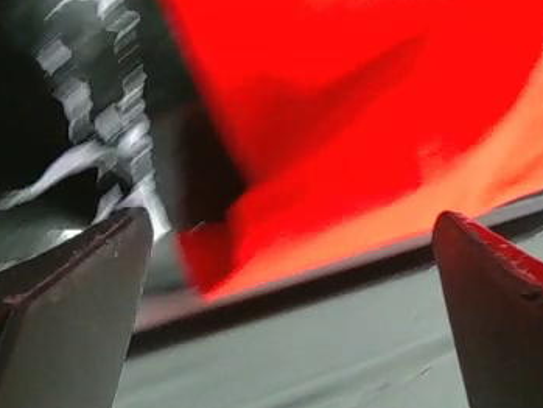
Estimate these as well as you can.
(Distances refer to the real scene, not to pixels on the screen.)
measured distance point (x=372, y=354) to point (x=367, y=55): 13.5 cm
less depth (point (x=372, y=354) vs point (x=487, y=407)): point (x=487, y=407)
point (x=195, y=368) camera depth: 19.6 cm
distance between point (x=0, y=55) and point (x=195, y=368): 11.7 cm
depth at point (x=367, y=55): 15.3 cm
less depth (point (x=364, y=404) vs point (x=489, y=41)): point (x=489, y=41)
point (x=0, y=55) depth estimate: 11.5 cm
